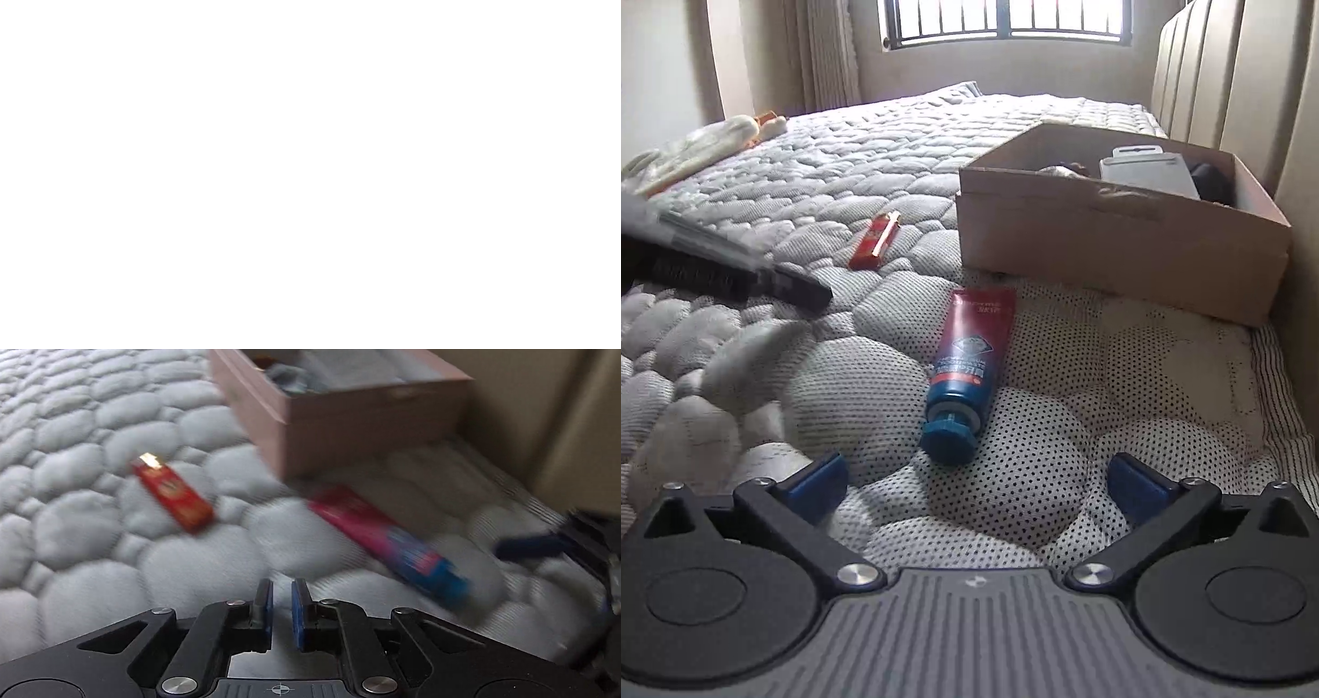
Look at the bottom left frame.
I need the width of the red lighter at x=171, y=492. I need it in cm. Roughly 2.4 cm.
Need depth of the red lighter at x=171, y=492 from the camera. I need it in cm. Depth: 22.4 cm.
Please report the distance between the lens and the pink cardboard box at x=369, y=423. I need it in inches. About 9.9 in from the camera.
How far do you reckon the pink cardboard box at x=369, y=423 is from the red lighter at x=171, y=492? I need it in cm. 15.6 cm
